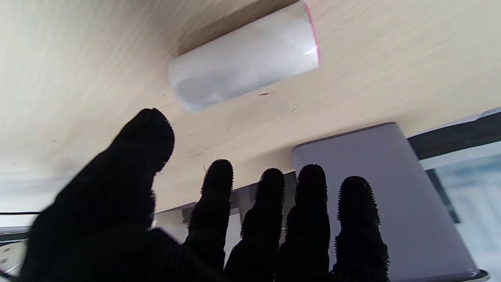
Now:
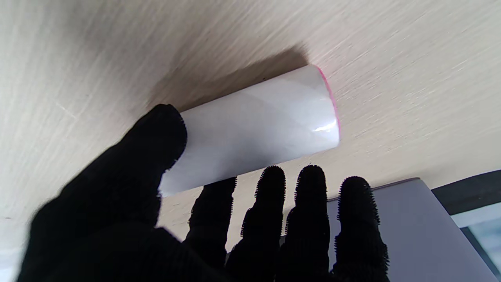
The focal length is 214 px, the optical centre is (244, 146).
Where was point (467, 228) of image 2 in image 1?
[432, 170]
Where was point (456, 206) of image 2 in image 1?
[427, 152]
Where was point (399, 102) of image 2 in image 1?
[375, 46]
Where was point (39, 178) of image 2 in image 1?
[87, 101]
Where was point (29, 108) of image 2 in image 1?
[93, 37]
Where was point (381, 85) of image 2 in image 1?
[360, 29]
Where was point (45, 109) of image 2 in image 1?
[105, 38]
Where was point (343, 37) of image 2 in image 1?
out of view
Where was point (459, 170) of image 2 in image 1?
[431, 117]
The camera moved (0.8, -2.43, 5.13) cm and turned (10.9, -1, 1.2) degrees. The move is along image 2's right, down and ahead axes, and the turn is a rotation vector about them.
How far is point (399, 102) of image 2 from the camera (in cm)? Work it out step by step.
In image 1: (375, 46)
Lens distortion: small
Without the rotation = (375, 46) rotated by (-10.9, 1, -1.2) degrees = (370, 89)
Shift in x = 370 - 399 = -29 px
Pixels from centre = 370 - 244 = 126 px
Depth = (focal length · move right - pixels from centre · move ahead) / shift = (214 · 0.8 - 126 · 5.13) / (-29) = (171.2 - 646.38) / (-29) = -475.18 / (-29) = 16.4 cm
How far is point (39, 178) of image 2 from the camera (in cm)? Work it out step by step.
In image 1: (87, 101)
Lens distortion: small
Without the rotation = (87, 101) rotated by (-10.9, 1, -1.2) degrees = (95, 146)
Shift in x = 95 - 39 = 56 px
Pixels from centre = 95 - 244 = -149 px
Depth = (focal length · move right - pixels from centre · move ahead) / shift = (214 · 0.8 - (-149) · 5.13) / 56 = (171.2 - (-764.37)) / 56 = 935.57 / 56 = 16.7 cm
